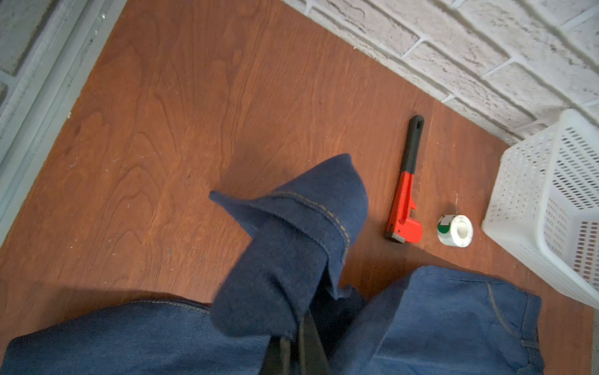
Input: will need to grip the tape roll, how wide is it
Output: About 6.5 centimetres across.
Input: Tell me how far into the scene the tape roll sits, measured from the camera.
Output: I'd estimate 37.6 centimetres.
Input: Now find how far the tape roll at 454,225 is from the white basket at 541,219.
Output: Approximately 11.3 centimetres.
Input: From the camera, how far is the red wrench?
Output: The depth is 35.1 centimetres.
